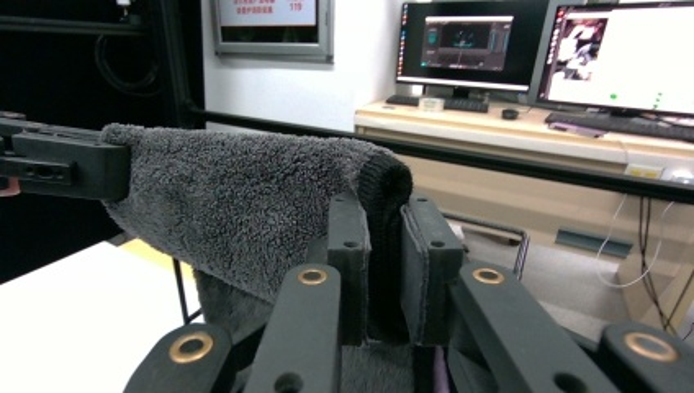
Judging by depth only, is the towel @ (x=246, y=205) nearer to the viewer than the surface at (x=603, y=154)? Yes.
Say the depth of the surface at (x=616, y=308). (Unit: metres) Roughly 1.478 metres.
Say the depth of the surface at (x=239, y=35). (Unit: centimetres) The camera is 159.6 centimetres from the surface at (x=239, y=35).
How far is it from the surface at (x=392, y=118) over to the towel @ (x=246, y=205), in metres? My estimate is 1.327 metres.
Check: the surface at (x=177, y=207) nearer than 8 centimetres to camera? No.
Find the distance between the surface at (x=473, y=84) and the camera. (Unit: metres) That's 1.609 metres.
